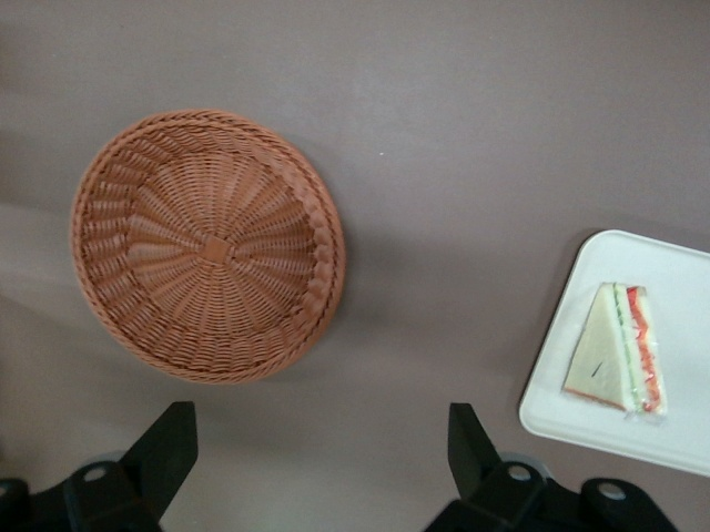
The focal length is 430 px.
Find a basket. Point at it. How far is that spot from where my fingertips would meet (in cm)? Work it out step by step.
Where the fingertips would meet: at (326, 409), depth ≈ 16.3 cm
Basket: at (208, 248), depth ≈ 48.8 cm
Ahead = object depth − fingertip depth = 48.8 − 16.3 = 32.5 cm
Right of the fingertips ≈ -15.8 cm
Down from the fingertips ≈ -7.8 cm
Total distance = √(ahead² + right² + down²) = √(32.5² + (-15.8)² + (-7.8)²) = 37.0 cm
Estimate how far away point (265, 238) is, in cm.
48.1
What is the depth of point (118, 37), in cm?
45.0
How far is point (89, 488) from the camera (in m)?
0.099
